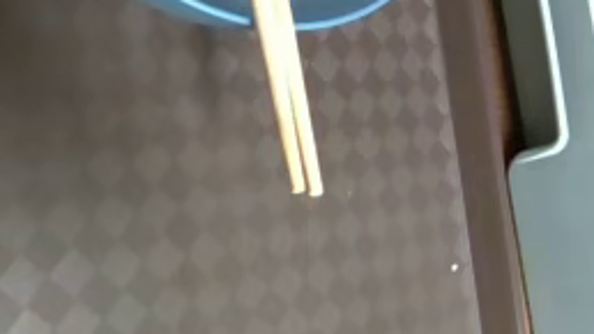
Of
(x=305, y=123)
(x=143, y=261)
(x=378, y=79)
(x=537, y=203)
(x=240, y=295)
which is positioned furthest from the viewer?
(x=537, y=203)

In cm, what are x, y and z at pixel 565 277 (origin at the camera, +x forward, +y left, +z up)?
(37.4, -12.8, -5.4)

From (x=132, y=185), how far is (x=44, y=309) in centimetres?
5.4

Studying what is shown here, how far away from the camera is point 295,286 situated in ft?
0.992

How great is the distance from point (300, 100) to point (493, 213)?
0.566 ft

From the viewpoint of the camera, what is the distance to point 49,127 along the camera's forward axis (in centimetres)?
24.8

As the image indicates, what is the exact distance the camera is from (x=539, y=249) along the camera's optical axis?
1.252ft

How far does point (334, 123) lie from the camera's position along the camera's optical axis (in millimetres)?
326

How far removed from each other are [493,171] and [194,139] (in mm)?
163

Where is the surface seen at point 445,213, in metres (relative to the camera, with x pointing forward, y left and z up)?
(0.360, -0.069, -0.022)

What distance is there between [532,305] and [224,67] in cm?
20.5

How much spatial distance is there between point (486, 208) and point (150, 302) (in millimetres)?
182

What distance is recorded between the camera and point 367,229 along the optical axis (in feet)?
1.082

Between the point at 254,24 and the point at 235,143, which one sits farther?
the point at 235,143

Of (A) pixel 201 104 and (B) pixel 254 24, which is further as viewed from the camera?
(A) pixel 201 104

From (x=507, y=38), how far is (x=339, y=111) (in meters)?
0.117

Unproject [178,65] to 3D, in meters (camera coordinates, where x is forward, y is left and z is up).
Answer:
(0.282, 0.045, 0.038)

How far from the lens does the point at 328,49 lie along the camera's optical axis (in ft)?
1.079

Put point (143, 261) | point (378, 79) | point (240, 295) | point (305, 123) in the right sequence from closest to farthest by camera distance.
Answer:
point (305, 123), point (143, 261), point (240, 295), point (378, 79)

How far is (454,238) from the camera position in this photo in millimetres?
362

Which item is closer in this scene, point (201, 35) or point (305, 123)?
point (305, 123)

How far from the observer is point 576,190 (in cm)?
36.5

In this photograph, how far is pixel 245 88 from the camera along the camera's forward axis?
0.984ft
